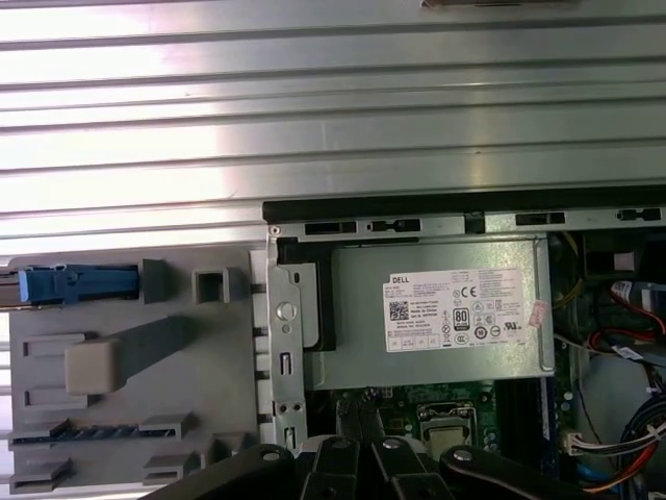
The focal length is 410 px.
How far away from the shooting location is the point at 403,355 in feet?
0.730

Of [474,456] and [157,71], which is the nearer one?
[474,456]

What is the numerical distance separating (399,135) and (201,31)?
210 mm

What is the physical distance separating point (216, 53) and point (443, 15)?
21.8 cm

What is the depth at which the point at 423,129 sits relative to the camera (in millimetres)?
387

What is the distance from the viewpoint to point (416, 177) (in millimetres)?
385

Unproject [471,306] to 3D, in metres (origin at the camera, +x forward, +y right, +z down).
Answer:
(0.224, 0.076, 0.028)

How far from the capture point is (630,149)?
389 millimetres

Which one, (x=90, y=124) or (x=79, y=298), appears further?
(x=90, y=124)

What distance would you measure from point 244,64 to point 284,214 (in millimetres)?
241

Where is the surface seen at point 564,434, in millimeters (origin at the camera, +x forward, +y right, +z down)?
(345, 196, 153)

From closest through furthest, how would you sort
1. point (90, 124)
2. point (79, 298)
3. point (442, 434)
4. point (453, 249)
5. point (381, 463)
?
point (381, 463), point (453, 249), point (79, 298), point (442, 434), point (90, 124)

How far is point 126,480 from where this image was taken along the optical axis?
363 mm

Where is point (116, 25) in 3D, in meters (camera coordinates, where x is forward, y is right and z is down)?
(0.382, -0.204, -0.215)

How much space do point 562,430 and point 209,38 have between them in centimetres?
47.4

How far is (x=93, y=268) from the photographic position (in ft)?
0.904

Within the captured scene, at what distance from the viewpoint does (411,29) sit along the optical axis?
38.8 centimetres

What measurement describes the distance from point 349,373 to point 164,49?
0.345 meters

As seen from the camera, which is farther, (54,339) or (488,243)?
(54,339)

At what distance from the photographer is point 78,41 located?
15.00 inches

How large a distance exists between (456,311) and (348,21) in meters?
0.305

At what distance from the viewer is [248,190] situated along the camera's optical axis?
0.381 m

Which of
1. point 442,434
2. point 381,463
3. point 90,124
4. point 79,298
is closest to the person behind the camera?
point 381,463
